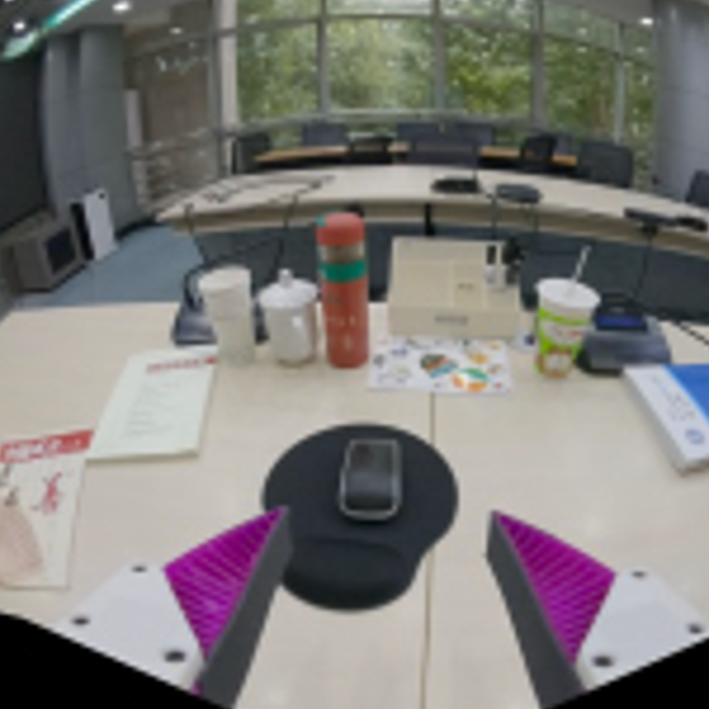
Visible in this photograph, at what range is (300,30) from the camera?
394.5cm

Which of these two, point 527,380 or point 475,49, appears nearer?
point 527,380

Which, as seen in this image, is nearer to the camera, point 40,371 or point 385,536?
point 385,536

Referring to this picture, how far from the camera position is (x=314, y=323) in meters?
0.626

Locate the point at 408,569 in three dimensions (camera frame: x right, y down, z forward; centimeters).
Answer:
(4.7, 20.0, 34.6)

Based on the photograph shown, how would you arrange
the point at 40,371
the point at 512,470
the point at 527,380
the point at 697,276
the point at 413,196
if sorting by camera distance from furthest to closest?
the point at 697,276
the point at 413,196
the point at 40,371
the point at 527,380
the point at 512,470

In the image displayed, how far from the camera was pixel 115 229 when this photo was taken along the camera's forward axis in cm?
442.3

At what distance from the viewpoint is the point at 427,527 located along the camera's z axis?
388 millimetres

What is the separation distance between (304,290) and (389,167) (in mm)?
2018

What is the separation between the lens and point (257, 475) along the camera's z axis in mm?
464

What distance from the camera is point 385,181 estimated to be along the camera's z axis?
6.239 ft

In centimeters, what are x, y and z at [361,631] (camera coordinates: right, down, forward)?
(0.1, 24.0, 30.1)

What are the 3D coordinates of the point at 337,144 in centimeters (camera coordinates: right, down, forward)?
(-21.3, -225.4, 403.9)

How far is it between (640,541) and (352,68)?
5.392m

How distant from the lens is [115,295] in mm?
2935

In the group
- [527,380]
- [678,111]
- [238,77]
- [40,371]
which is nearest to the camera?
[527,380]

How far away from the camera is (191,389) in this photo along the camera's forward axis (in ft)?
1.936

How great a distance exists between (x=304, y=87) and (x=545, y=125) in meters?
3.070

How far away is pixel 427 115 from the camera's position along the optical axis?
174.15 inches

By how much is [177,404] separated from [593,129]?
5.670 metres

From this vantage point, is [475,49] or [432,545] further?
[475,49]

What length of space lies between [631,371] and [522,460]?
0.265m

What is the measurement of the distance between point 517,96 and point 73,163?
531.8cm
